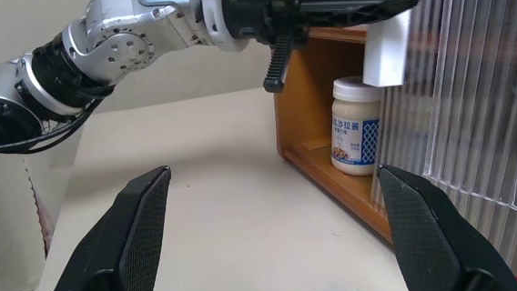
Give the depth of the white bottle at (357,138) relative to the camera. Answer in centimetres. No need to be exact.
34
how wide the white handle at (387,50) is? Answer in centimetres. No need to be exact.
3
